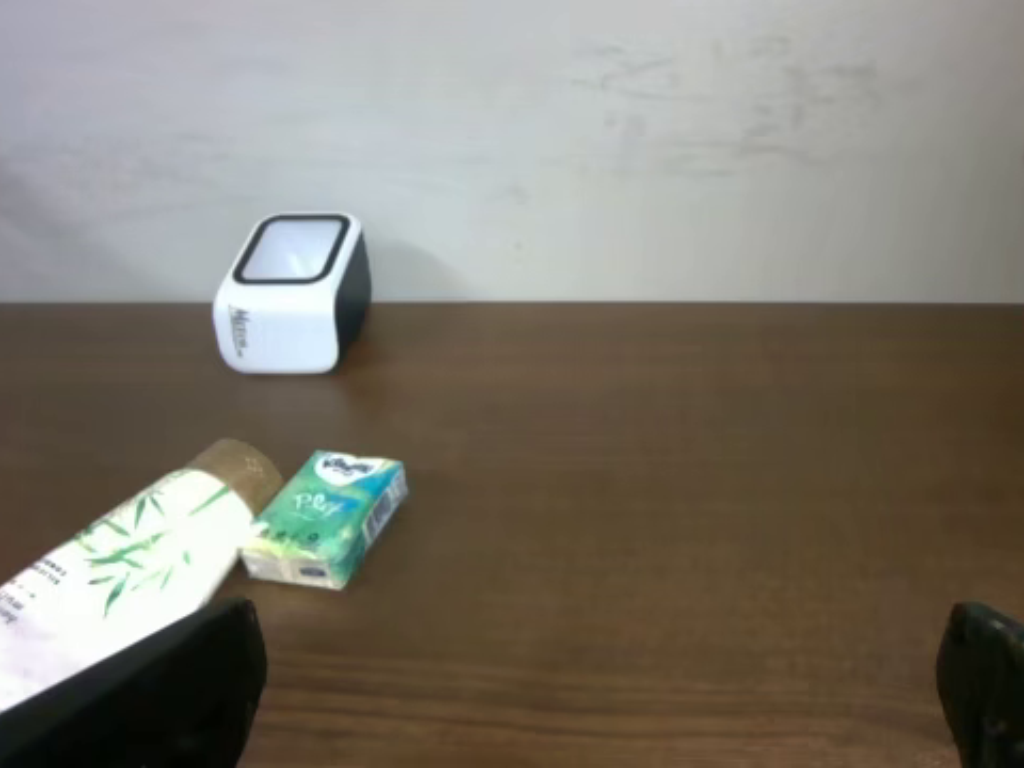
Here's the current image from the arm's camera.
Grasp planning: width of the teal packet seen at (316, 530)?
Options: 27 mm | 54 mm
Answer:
54 mm
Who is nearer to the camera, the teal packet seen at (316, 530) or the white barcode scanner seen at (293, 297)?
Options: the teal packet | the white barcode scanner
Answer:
the teal packet
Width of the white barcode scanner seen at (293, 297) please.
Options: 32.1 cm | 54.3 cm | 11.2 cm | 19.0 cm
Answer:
11.2 cm
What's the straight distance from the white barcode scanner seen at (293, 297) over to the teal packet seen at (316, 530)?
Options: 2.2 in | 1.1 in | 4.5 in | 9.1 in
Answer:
9.1 in
